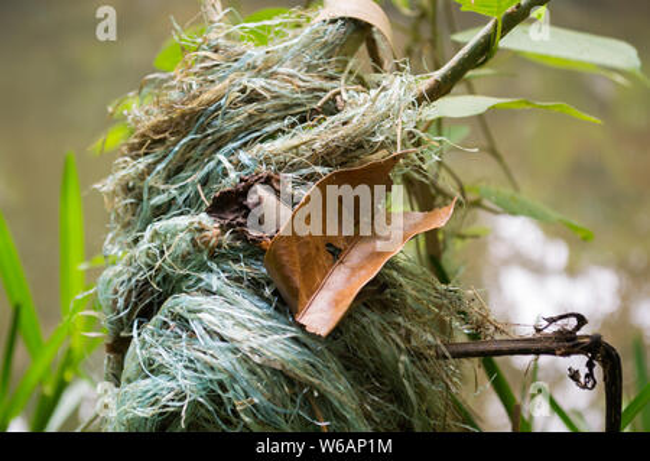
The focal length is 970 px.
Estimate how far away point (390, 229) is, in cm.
62.4
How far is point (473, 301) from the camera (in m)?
0.646
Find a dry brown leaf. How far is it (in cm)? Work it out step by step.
Position in the image: (338, 253)
Edge pixels: (288, 302), (402, 153)
Apparent span = √((402 - 288)² + (302 - 153)²) = 188 px
Physical span ≈ 11.6 cm
Distance from the camera = focal length · physical span / apparent span = 970 · 11.6 / 188 = 59.9 cm
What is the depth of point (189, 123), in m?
0.700
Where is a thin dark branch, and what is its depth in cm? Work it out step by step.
Position in the image: (556, 350)
Edge pixels: (442, 346), (621, 376)
Apparent span = √((621 - 442)² + (376 - 346)²) = 181 px
Physical span ≈ 11.4 cm
Distance from the camera = focal length · physical span / apparent span = 970 · 11.4 / 181 = 61.1 cm
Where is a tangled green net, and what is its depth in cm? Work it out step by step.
Position in the image: (223, 281)
Edge pixels: (226, 18), (286, 428)
Apparent span = √((286 - 226)² + (428 - 18)²) = 414 px
Physical span ≈ 27.0 cm
Distance from the camera = focal length · physical span / apparent span = 970 · 27.0 / 414 = 63.3 cm
